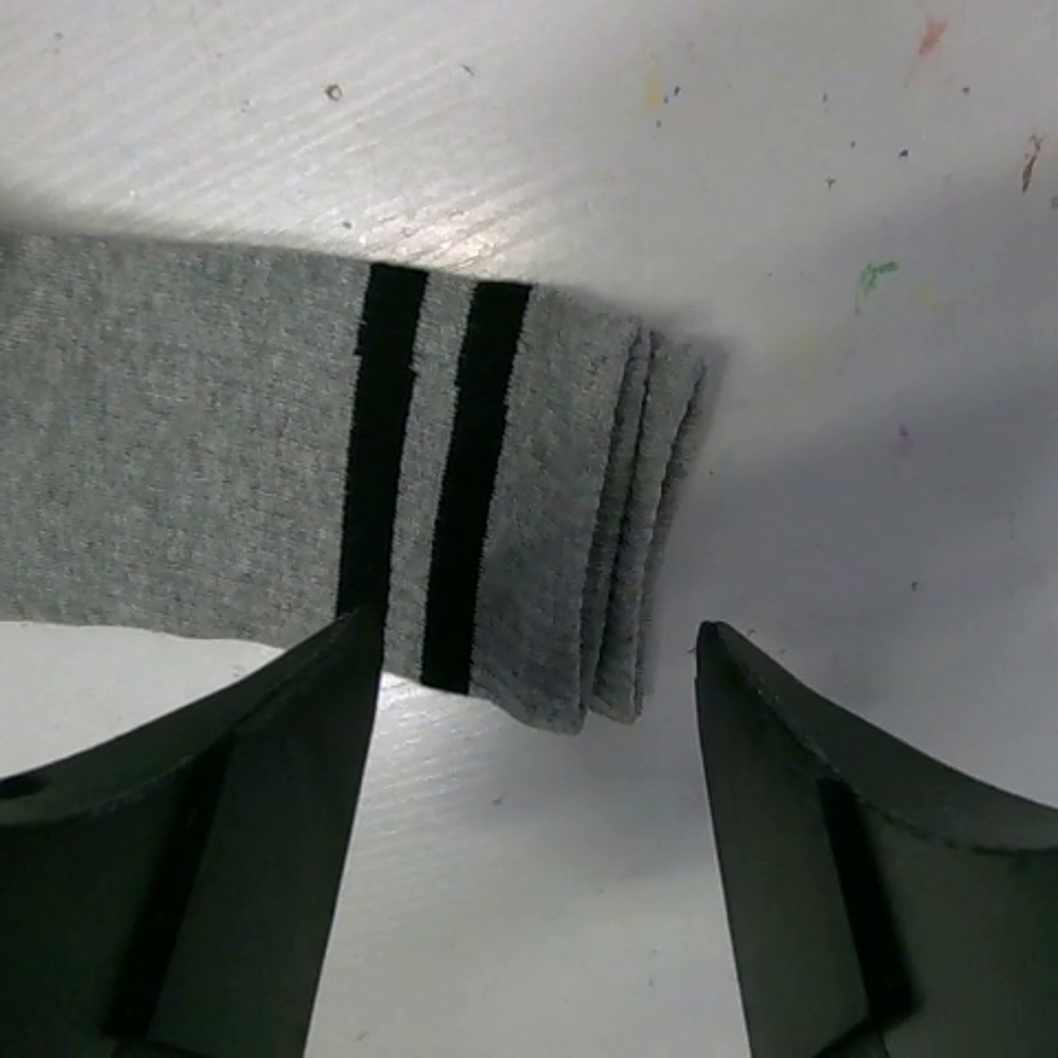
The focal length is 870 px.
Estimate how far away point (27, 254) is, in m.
0.17
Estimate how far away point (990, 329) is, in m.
0.16
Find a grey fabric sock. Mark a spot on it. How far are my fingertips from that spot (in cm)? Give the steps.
Where the fingertips would meet: at (535, 637), depth ≈ 14.9 cm
Grey fabric sock: at (228, 441), depth ≈ 17.5 cm
Forward = object depth − fingertip depth = 17.5 − 14.9 = 2.6 cm
Right of the fingertips ≈ -6.4 cm
Down from the fingertips ≈ -3.7 cm
Total distance = √(forward² + right² + down²) = √(2.6² + (-6.4)² + (-3.7)²) = 7.8 cm
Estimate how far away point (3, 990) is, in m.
0.06
